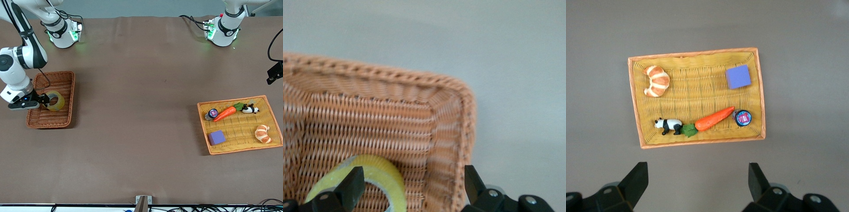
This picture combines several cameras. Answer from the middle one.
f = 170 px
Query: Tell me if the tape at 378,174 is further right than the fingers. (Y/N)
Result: N
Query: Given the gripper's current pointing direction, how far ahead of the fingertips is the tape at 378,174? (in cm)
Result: 3.0
